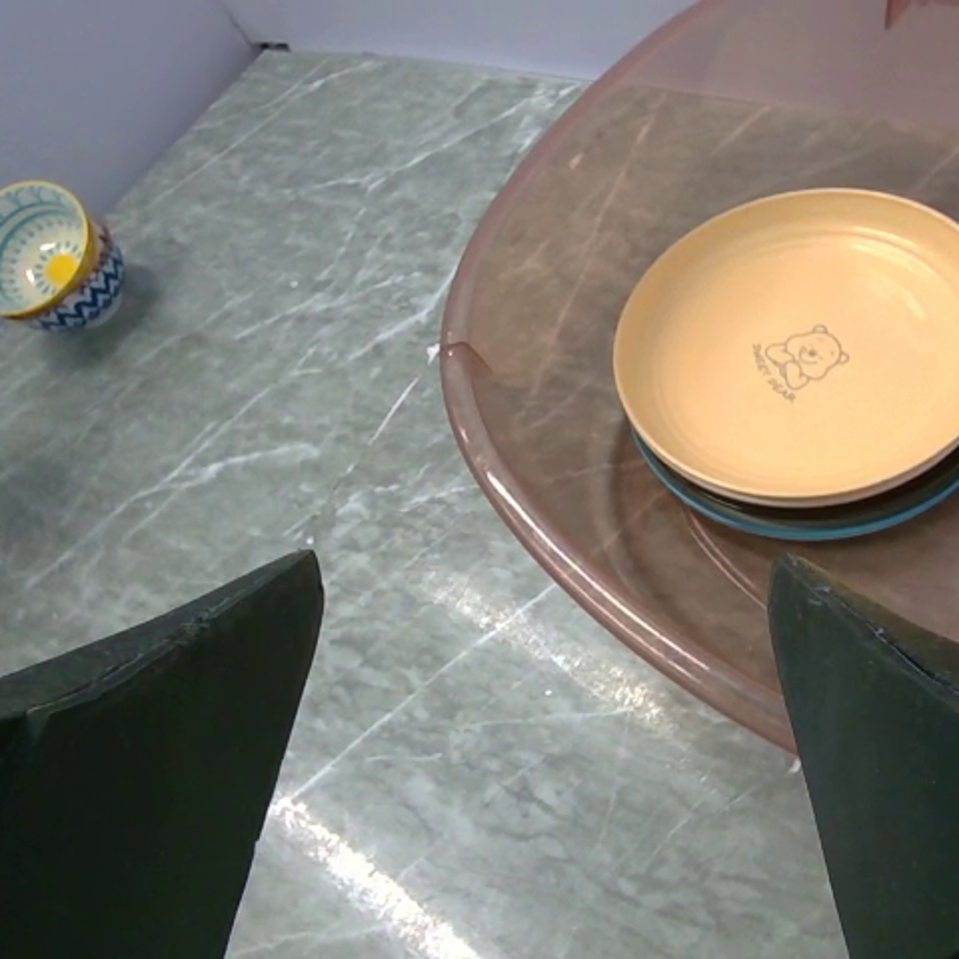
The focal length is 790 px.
To move the round yellow plate at (818, 340) to the centre of the picture, should it be slid right or left? left
Which half of the photo would you search to find the round yellow plate at (818, 340), right or left? right
